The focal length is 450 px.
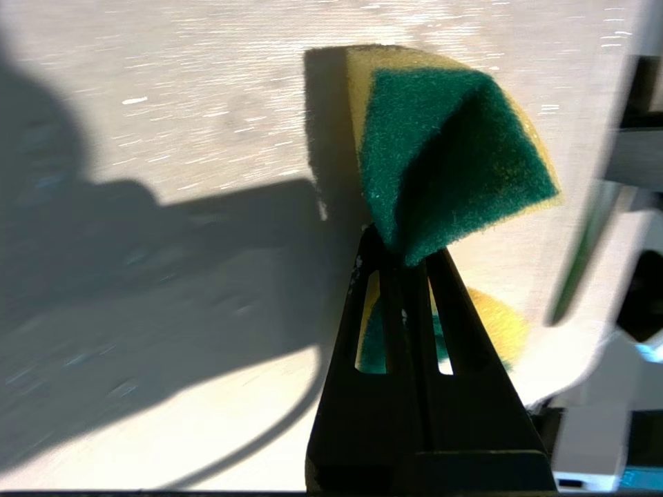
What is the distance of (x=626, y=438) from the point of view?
425 mm

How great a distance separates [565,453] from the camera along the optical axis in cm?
44.6

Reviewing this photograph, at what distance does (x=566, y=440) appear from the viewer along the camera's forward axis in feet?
1.483

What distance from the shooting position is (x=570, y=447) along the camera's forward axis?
1.460 feet
